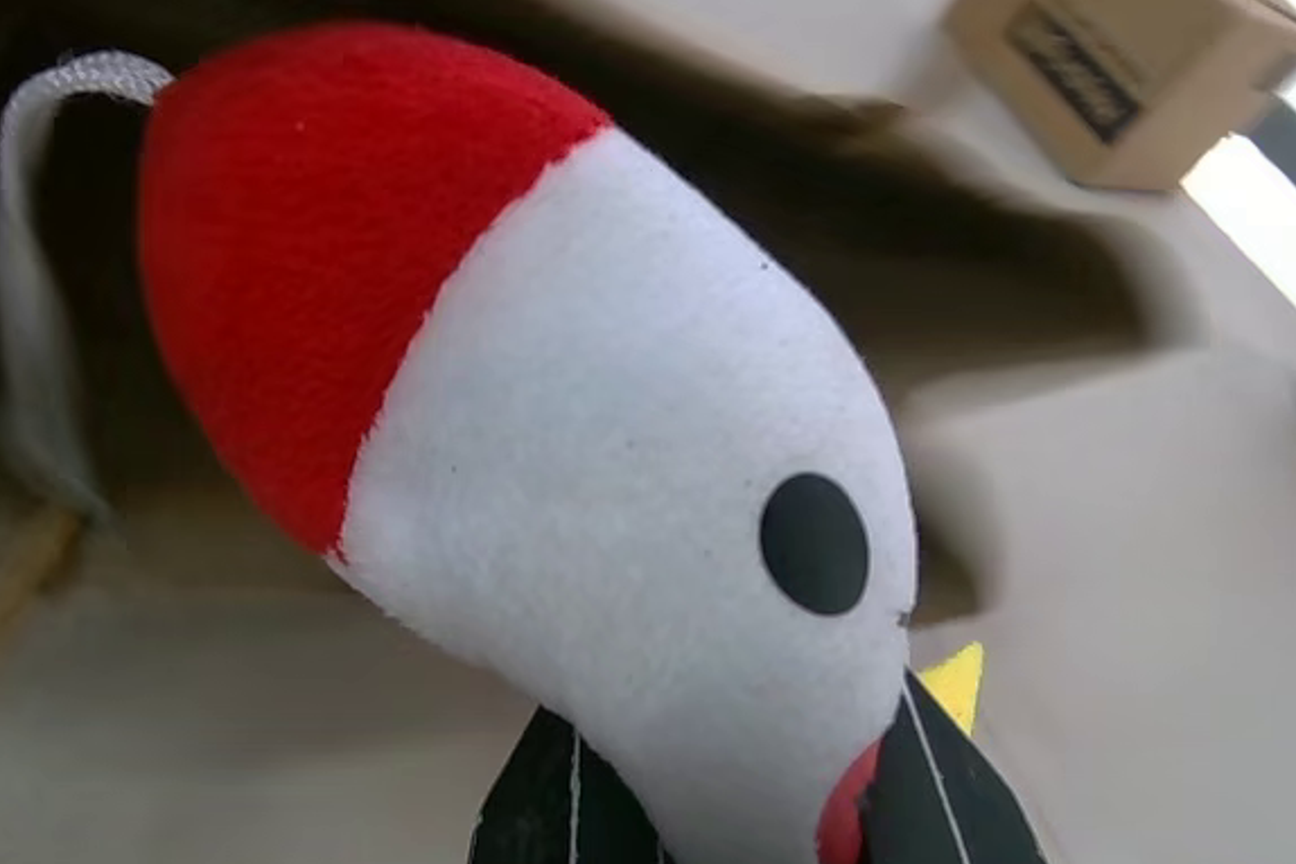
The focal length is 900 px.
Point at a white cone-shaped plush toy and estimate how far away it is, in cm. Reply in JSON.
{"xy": [484, 355], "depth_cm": 6.0}
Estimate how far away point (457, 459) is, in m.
0.060
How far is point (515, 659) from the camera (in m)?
0.063
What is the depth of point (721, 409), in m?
0.059
